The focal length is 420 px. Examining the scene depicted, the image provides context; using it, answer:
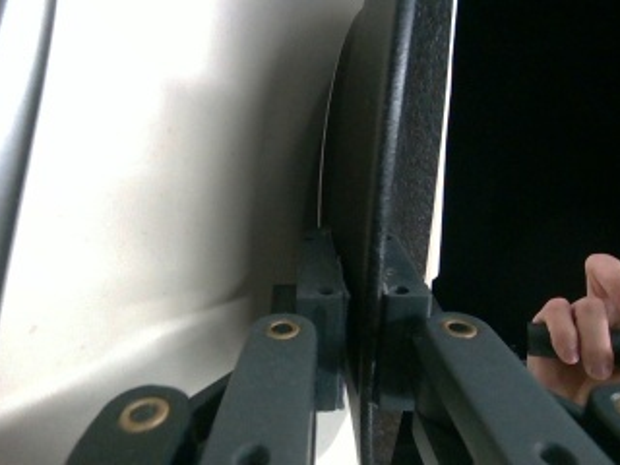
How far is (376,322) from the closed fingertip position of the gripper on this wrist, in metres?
0.036

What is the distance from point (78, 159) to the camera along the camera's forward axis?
0.197 ft

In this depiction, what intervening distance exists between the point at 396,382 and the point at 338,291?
2.1 cm

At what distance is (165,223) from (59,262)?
0.071 ft

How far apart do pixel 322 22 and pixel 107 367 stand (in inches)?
4.62

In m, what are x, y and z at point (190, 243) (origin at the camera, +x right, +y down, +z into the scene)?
(-0.024, 0.002, 0.085)

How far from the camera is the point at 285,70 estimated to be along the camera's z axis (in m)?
0.115

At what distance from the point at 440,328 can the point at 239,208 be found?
5.4cm

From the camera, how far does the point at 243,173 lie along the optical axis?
0.329ft

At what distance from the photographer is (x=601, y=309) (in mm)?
272

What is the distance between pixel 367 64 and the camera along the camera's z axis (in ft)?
0.285

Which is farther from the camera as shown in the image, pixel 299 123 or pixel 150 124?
pixel 299 123

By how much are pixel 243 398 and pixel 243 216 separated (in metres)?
0.055

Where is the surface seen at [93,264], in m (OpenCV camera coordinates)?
(-0.033, 0.005, 0.064)

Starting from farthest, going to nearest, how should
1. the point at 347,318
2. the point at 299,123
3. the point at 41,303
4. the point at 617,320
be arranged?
the point at 617,320
the point at 299,123
the point at 347,318
the point at 41,303

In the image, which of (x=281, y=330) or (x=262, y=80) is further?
(x=262, y=80)

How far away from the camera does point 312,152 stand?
4.95 inches

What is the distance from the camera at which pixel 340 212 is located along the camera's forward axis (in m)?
0.098

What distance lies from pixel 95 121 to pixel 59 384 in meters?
0.039

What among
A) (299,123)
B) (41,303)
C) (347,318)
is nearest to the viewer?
(41,303)

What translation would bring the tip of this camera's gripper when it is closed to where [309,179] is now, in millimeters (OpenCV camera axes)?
(-10, -23, 12)

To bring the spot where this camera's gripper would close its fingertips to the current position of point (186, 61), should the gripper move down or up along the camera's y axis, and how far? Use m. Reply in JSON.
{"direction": "up", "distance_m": 0.040}

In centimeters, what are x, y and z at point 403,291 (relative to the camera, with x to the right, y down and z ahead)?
(1.8, 1.1, 8.0)

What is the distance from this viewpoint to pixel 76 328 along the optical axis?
0.205ft

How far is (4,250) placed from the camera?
0.047 m

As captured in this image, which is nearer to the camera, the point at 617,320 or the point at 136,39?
the point at 136,39

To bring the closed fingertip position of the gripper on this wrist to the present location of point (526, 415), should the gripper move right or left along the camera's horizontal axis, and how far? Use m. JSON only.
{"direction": "right", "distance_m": 0.017}
